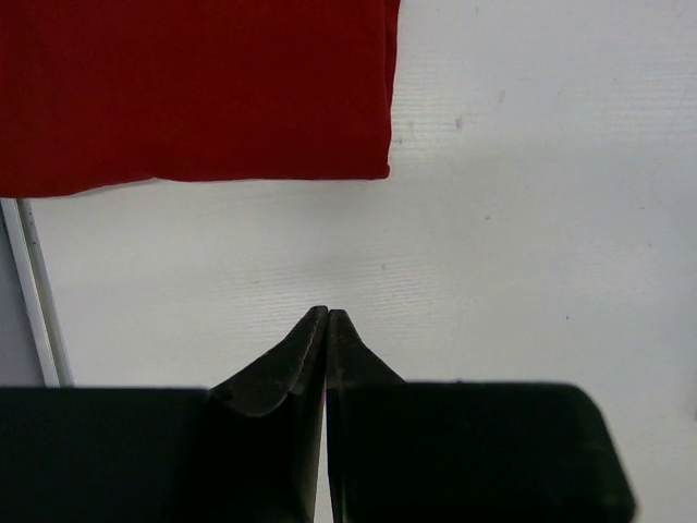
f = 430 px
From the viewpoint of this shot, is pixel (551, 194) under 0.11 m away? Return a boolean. False
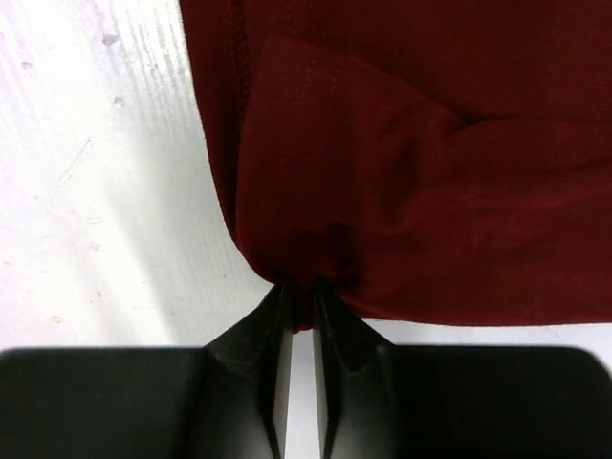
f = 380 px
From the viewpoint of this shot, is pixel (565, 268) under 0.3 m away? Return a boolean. True
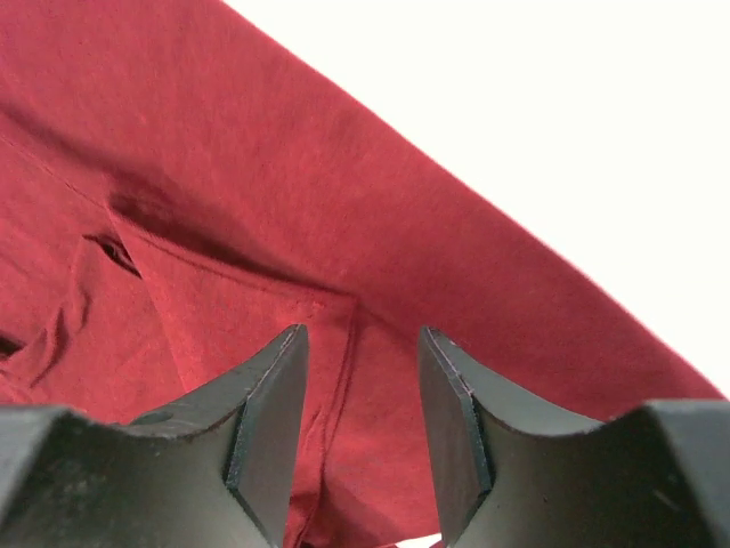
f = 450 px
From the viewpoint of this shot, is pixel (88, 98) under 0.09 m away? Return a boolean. False
